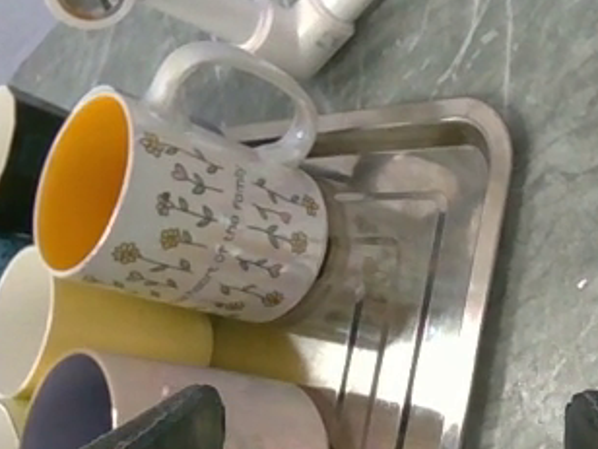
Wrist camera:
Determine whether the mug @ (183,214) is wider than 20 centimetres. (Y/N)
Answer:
N
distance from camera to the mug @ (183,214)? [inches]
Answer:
The mug @ (183,214) sits about 14.6 inches away.
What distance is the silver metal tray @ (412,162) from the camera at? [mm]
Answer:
Somewhere near 414 millimetres.
